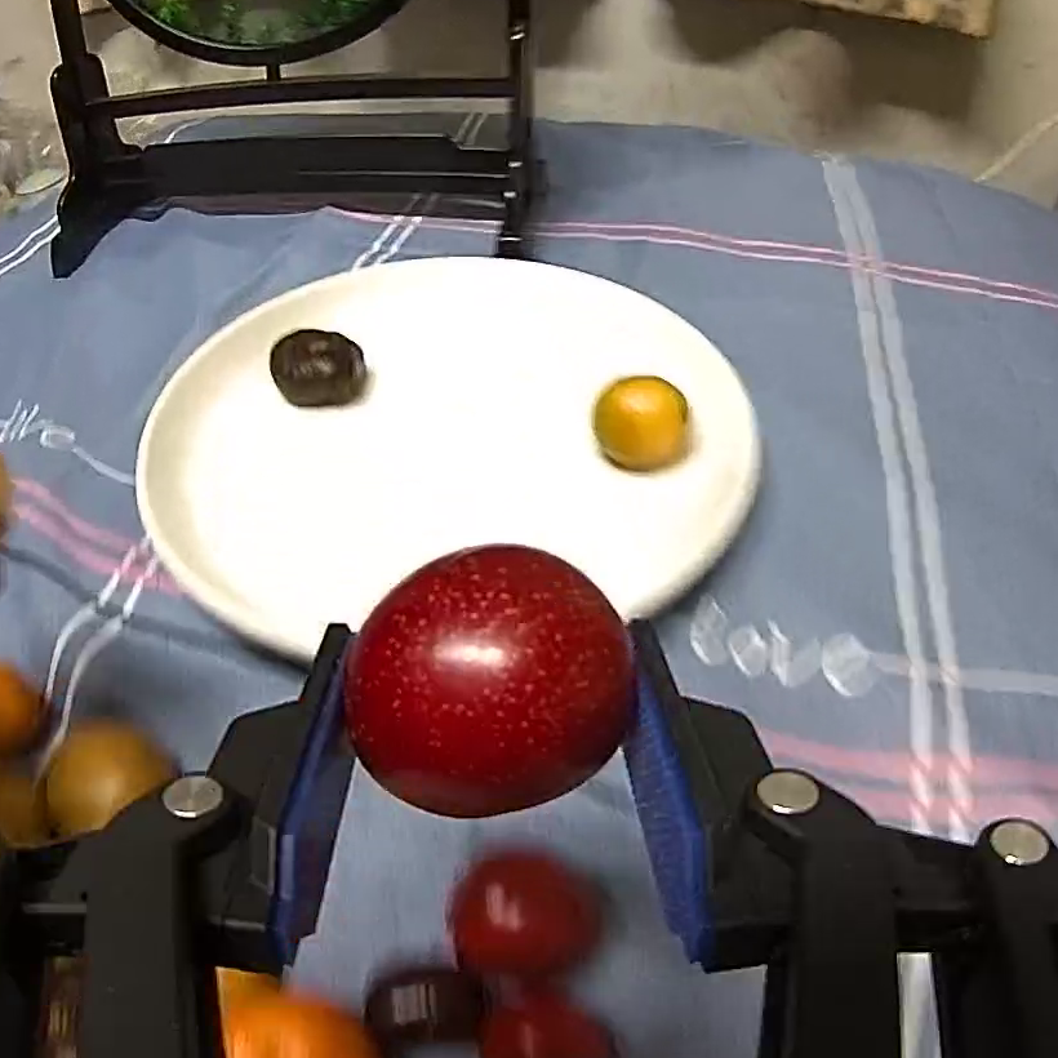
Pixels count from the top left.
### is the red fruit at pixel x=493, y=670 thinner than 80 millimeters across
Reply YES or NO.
YES

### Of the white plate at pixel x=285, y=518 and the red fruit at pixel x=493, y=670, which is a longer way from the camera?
I think the white plate.

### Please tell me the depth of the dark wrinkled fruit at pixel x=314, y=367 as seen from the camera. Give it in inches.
14.2 inches, roughly.

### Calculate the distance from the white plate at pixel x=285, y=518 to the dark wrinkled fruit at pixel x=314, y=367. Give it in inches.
Estimated: 3.1 inches.

